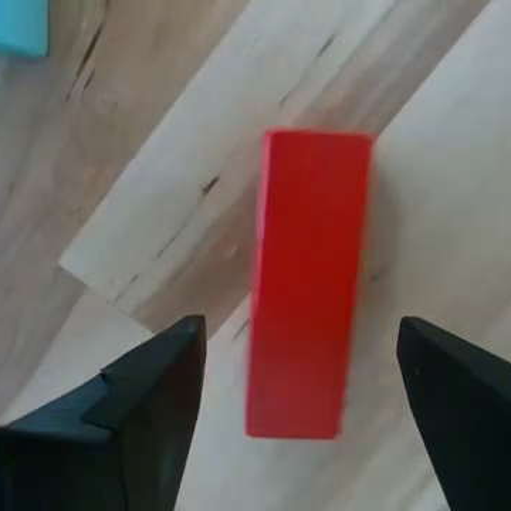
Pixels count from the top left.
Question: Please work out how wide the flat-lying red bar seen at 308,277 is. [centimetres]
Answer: 2.4 cm

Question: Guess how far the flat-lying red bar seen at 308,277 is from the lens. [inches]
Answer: About 4.2 in.

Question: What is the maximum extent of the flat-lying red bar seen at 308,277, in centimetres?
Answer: 7.3 cm or so.

